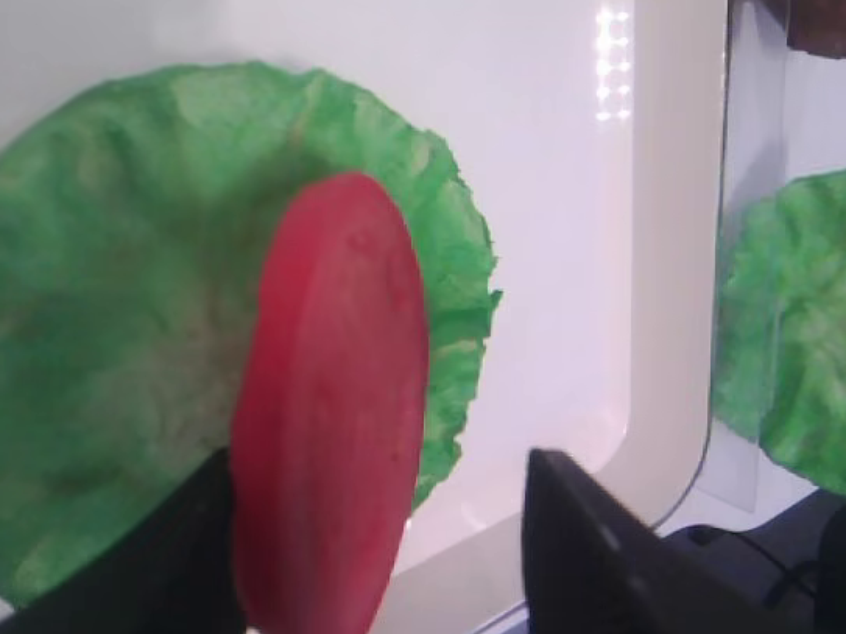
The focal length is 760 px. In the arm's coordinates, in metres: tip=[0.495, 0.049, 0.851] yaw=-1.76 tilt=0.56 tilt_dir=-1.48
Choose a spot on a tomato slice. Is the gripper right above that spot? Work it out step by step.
Tomato slice: pixel (329, 418)
Going straight down, the gripper lands at: (370, 460)
Gap right in the image: about -0.009 m
Gap up in the image: about 0.011 m
Image right, in the arm's axes = (cos(yaw), sin(yaw)) = (cos(-1.76), sin(-1.76)) = (-0.188, -0.982)
Image up, in the arm's axes = (-sin(yaw), cos(yaw)) = (0.982, -0.188)
Move = gap right * image right + gap up * image up = -0.009 * (-0.188, -0.982) + 0.011 * (0.982, -0.188) = (0.012, 0.007) m
Target = tip + move = (0.495, 0.049) + (0.012, 0.007) = (0.507, 0.056) m
Distance to move = sqrt(0.012^2 + 0.007^2) = 0.014 m
Lined up (within 0.02 m)? 0.014 < 0.02, so yes
